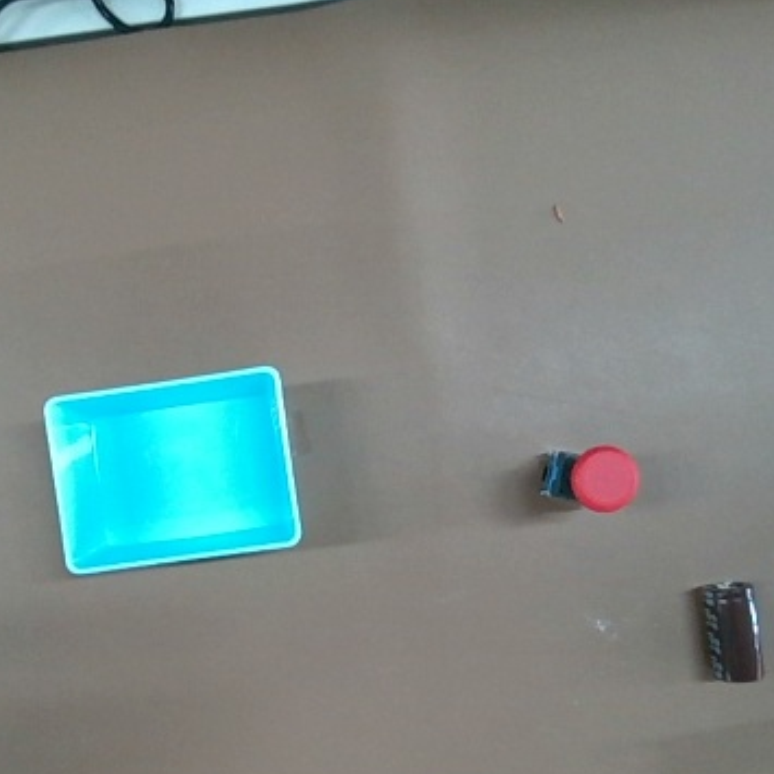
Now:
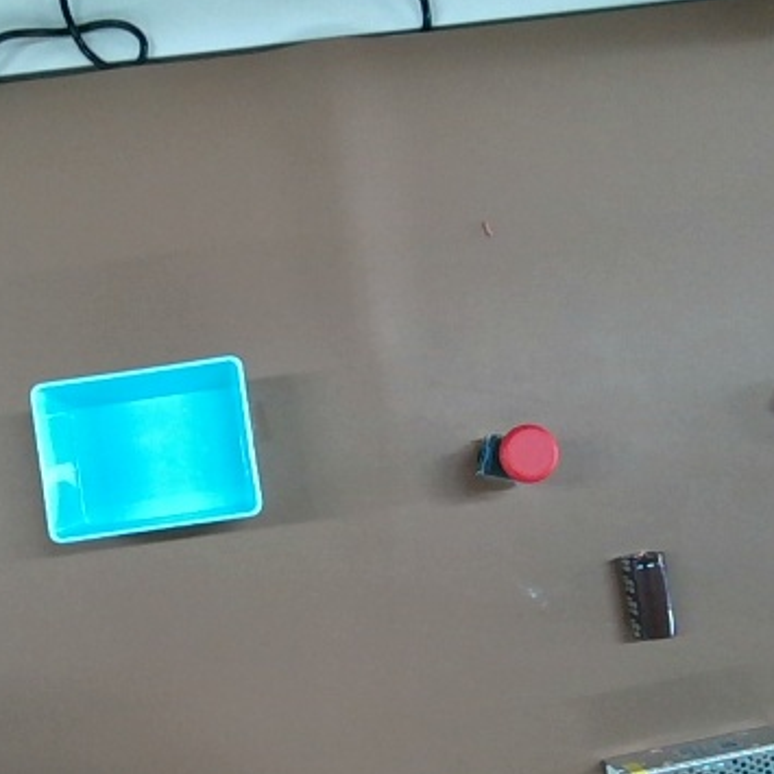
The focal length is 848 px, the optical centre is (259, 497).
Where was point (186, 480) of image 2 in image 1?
[217, 497]
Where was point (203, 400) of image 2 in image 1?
[237, 407]
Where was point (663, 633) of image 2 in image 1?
[749, 673]
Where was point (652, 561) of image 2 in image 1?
[739, 594]
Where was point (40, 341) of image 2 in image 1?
[57, 342]
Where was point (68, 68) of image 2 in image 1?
[85, 32]
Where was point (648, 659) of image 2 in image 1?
[730, 701]
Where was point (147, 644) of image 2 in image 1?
[174, 674]
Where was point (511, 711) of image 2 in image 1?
[573, 755]
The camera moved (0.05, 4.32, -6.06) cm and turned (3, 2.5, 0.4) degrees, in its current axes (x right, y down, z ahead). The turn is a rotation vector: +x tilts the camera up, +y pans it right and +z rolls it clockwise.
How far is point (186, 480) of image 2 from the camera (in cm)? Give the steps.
In image 1: (217, 497)
Lens distortion: small
With the camera's turn undone = (217, 497) rotated by (-3, -2.5, -0.4) degrees = (180, 542)
Parallax in y = 542 − 480 = 62 px
Pixels from centre = 542 − 497 = 45 px
Depth = (focal length × move down − pixels from centre × move ahead) / parallax = (848 × 4.32 − 45 × (-6.06)) / 62 = (3663.36 − (-272.7)) / 62 = 3936.06 / 62 = 63.5 cm
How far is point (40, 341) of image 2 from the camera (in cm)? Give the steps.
In image 1: (57, 342)
Lens distortion: small
With the camera's turn undone = (57, 342) rotated by (-3, -2.5, -0.4) degrees = (18, 388)
Parallax in y = 388 − 341 = 47 px
Pixels from centre = 388 − 497 = -109 px
Depth = (focal length × move down − pixels from centre × move ahead) / parallax = (848 × 4.32 − (-109) × (-6.06)) / 47 = (3663.36 − 660.54) / 47 = 3002.82 / 47 = 63.9 cm
